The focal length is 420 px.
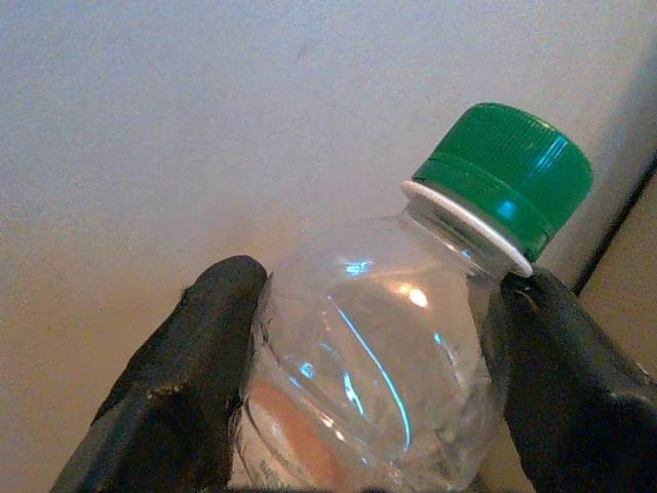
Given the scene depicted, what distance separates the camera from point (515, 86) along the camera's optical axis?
27.1 centimetres

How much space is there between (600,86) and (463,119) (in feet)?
1.07

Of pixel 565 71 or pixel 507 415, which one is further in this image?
pixel 565 71

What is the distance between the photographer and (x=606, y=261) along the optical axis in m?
0.48

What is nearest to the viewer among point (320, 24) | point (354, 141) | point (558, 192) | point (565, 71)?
point (558, 192)

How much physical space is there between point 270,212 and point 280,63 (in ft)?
0.25

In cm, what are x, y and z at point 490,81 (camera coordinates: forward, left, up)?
(25.6, -9.7, 10.0)

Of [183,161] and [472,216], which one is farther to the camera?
[183,161]

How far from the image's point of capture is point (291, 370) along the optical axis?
0.253 ft

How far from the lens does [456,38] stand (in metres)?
0.22

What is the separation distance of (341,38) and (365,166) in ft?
0.24

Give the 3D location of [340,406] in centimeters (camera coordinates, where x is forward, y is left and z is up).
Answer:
(7.6, -0.1, -2.9)

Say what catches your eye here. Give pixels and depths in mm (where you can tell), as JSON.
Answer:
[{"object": "green cap", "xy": [505, 173], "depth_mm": 68}, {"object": "clear bottle", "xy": [380, 359]}]

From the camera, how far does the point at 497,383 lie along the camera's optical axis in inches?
3.15

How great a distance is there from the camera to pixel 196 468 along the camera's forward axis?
6.8 centimetres

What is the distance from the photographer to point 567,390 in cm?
6.5

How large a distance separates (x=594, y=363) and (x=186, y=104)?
16.8 centimetres

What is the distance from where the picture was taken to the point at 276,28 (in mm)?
174
